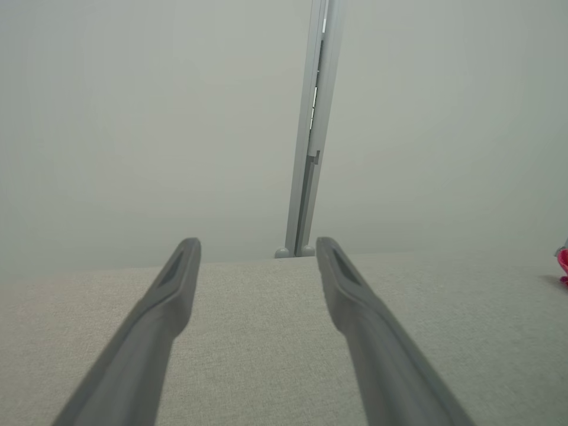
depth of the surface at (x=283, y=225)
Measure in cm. 74.1 cm
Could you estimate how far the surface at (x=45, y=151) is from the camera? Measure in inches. 20.6 in
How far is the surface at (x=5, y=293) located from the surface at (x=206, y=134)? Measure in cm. 42.8 cm
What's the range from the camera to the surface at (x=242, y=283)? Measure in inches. 15.0 in
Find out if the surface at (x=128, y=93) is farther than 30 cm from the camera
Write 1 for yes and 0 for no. 1
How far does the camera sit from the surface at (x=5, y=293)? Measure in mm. 321 mm
